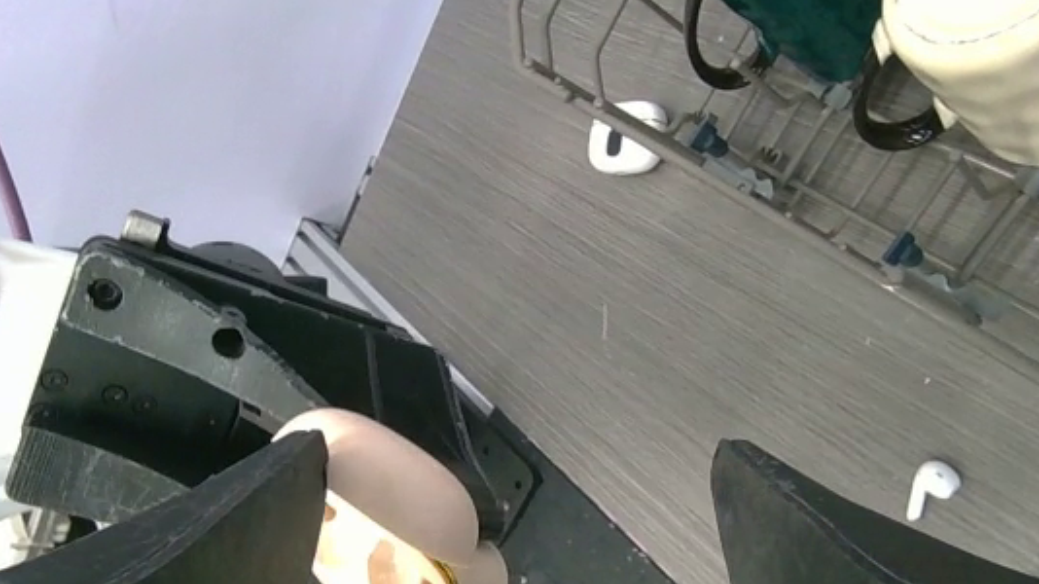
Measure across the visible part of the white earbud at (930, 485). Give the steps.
True span: about 2.9 cm
Opposite edges: (907, 509), (950, 467)
Span in the image = sqrt((950 - 907)^2 + (509 - 467)^2) = 60 px
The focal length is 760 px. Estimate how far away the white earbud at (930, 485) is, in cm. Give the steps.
Distance = focal length * true span / span in the image = 760 * 2.9 / 60 = 36.7 cm
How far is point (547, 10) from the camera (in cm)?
55.3
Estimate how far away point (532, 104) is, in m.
0.565
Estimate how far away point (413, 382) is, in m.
0.224
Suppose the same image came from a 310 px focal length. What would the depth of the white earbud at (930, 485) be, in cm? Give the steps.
Distance = focal length * true span / span in the image = 310 * 2.9 / 60 = 15.0 cm
